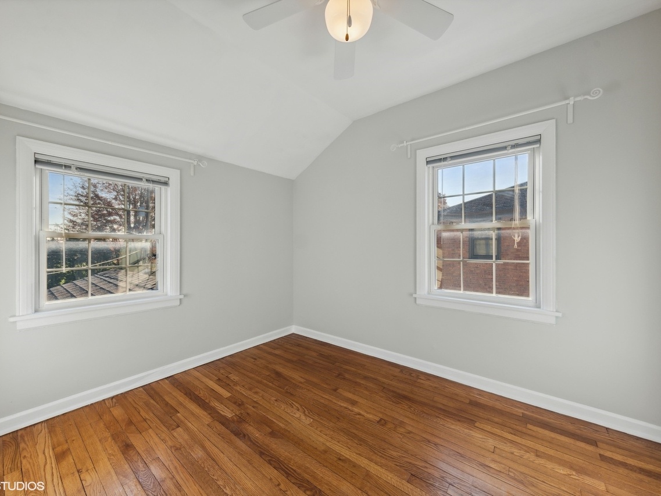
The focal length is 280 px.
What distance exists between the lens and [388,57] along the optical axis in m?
2.24

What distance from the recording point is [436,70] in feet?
7.93

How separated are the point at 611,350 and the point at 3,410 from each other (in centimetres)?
420

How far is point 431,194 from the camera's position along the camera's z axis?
110 inches

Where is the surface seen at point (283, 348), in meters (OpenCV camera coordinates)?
(-0.58, 1.22, 3.37)

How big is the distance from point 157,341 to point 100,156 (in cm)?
171

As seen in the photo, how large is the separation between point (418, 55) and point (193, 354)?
11.3ft

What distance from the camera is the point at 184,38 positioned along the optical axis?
191 cm

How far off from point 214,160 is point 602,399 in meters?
3.91

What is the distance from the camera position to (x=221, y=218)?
3097 millimetres

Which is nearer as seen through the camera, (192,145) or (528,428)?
(528,428)

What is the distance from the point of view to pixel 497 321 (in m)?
2.42

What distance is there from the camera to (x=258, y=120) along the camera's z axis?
2.81m

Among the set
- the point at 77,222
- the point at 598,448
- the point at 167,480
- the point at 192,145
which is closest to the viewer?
the point at 167,480

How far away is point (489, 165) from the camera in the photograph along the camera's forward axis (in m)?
2.54

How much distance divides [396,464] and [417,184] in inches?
90.0

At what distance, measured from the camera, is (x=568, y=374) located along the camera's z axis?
84.2 inches

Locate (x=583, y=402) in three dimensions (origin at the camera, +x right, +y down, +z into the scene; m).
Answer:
(1.83, 1.12, 2.09)

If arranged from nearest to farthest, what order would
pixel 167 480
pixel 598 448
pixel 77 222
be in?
pixel 167 480, pixel 598 448, pixel 77 222

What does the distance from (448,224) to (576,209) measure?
0.91m

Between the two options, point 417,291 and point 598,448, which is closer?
point 598,448

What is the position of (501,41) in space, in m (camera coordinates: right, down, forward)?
(1.25, -1.52, 2.10)

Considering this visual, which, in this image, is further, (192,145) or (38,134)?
(192,145)
